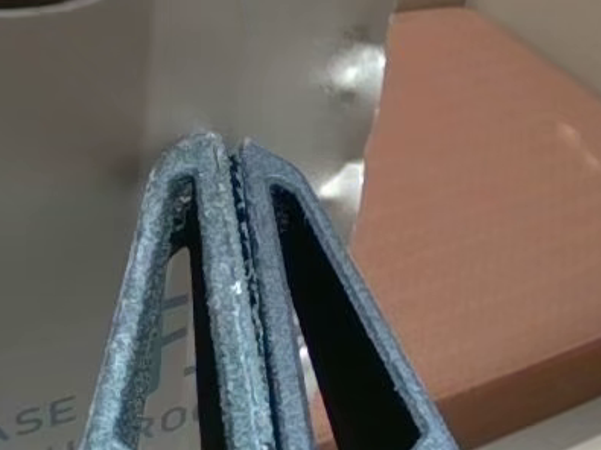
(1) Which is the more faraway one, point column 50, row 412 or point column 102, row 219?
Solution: point column 50, row 412
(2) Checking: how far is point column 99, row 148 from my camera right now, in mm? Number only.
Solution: 121
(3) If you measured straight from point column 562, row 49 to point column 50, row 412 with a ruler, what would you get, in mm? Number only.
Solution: 920
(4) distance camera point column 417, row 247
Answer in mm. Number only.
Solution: 764
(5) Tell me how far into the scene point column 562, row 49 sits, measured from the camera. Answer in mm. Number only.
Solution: 1002
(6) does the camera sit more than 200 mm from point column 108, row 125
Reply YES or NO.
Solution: NO
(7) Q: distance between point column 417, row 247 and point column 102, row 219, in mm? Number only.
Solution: 645
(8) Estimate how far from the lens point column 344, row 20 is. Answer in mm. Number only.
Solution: 128
